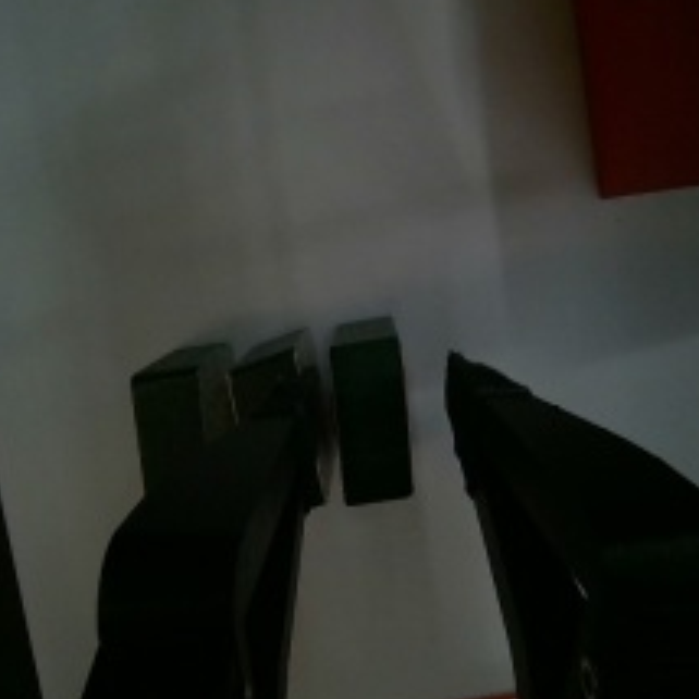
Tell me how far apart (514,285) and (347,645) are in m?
0.109

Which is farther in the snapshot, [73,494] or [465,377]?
[73,494]

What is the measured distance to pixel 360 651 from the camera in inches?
7.16

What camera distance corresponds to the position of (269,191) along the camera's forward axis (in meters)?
0.161

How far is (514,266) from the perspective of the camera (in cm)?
16.2

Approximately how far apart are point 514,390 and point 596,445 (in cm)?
2.7

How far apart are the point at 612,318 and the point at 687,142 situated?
0.175ft

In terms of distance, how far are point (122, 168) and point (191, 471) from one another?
0.102m

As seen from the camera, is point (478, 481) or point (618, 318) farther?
point (618, 318)

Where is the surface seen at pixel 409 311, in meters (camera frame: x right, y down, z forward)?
(0.020, -0.009, 0.165)

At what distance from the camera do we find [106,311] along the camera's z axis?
16.8cm

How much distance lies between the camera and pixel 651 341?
16.5 centimetres

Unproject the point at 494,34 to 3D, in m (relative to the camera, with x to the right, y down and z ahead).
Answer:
(0.045, -0.073, 0.153)

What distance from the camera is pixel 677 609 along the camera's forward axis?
7.1 centimetres

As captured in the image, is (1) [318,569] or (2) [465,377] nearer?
(2) [465,377]

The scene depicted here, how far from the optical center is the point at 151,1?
155 mm

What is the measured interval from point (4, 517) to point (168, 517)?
13.7 cm

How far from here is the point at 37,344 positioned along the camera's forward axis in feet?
0.558

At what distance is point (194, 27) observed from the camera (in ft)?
0.510

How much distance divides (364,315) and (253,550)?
3.67 inches

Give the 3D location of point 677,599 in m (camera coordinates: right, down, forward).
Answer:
(0.046, 0.026, 0.071)
